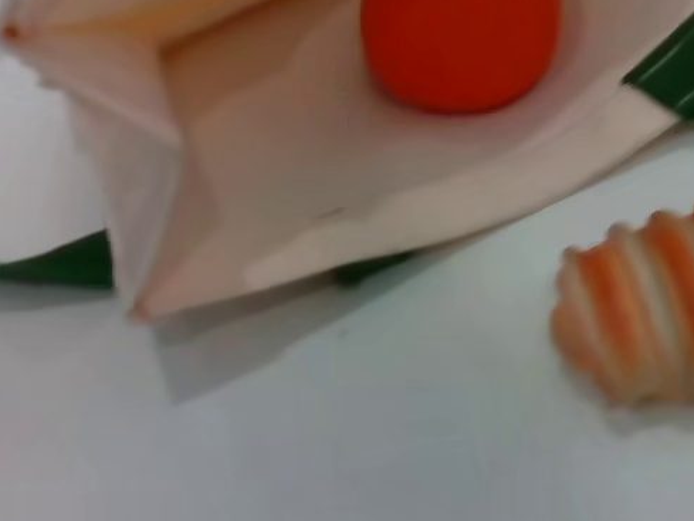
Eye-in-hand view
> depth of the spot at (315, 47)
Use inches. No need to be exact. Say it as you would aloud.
sixteen inches
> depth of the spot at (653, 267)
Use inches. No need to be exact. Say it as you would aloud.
ten inches
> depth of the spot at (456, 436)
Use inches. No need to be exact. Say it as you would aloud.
ten inches
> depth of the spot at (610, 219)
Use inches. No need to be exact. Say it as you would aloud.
twelve inches
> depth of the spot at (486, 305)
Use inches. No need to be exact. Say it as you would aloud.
twelve inches
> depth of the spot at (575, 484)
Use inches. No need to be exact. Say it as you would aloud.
ten inches
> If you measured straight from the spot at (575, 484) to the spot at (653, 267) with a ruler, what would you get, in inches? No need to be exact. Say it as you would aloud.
three inches
